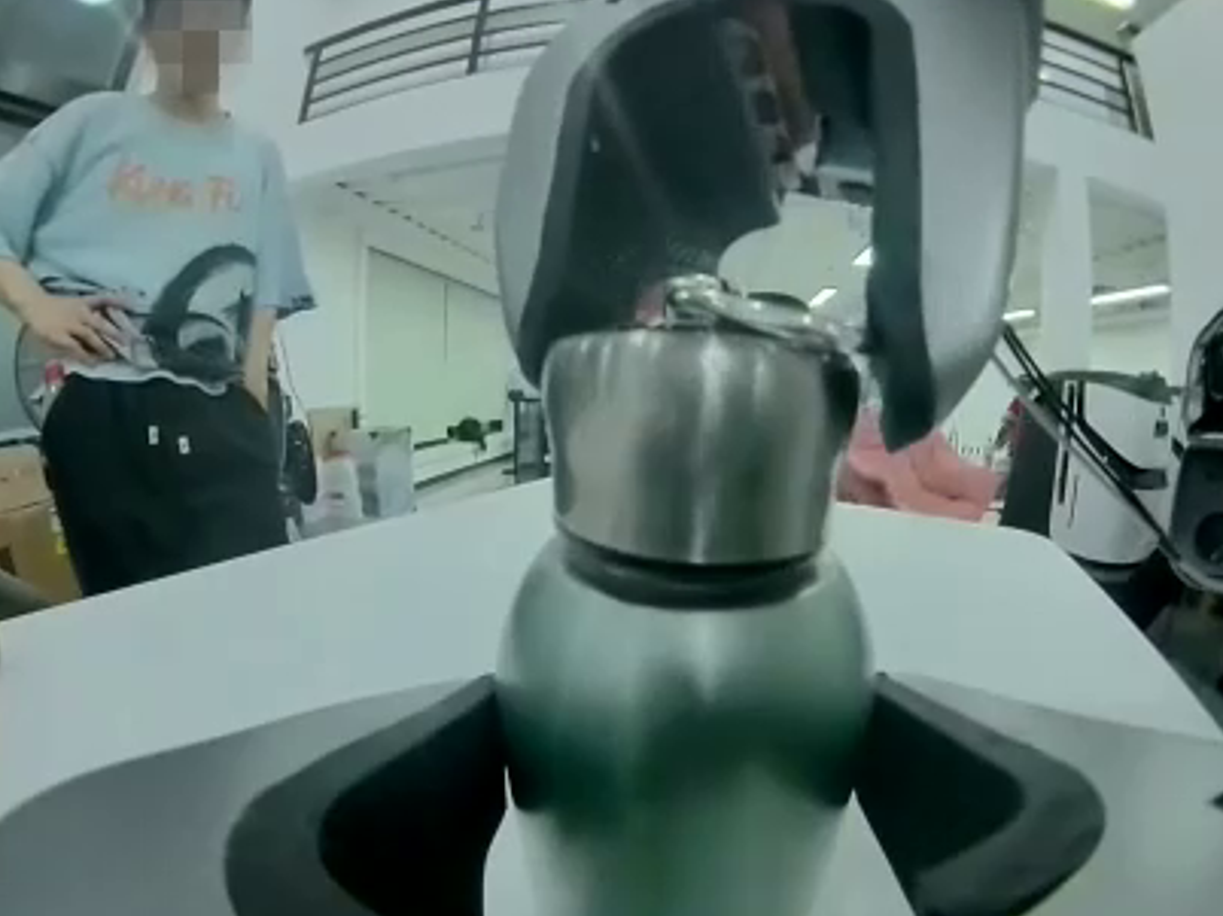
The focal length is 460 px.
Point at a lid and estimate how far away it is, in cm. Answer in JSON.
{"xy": [695, 451], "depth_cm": 6.8}
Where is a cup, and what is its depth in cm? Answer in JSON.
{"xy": [682, 634], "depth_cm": 7.1}
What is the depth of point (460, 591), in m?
0.257
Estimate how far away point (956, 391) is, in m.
0.057
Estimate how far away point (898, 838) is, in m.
0.075
